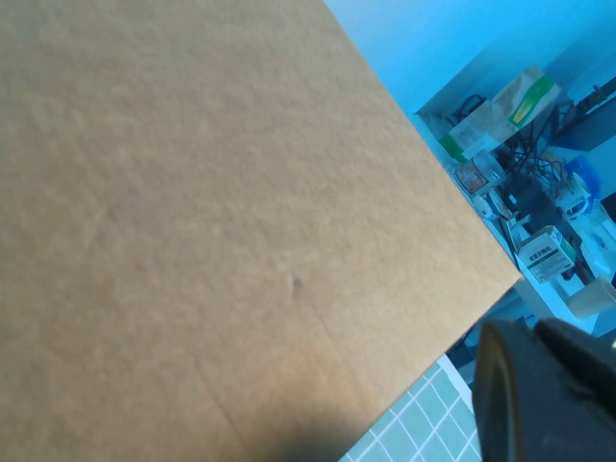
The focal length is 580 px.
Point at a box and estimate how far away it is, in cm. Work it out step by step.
Position in the image: (546, 252)
Edge pixels: (533, 234), (560, 274)
Size in the image = √((560 - 533)² + (274 - 234)²) = 48 px
Actual size ≈ 8.9 cm
Depth = focal length × actual size / size in the image = 580 × 8.9 / 48 = 107.5 cm
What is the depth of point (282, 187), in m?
0.13
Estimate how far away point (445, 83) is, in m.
1.10
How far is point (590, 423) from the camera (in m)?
0.08
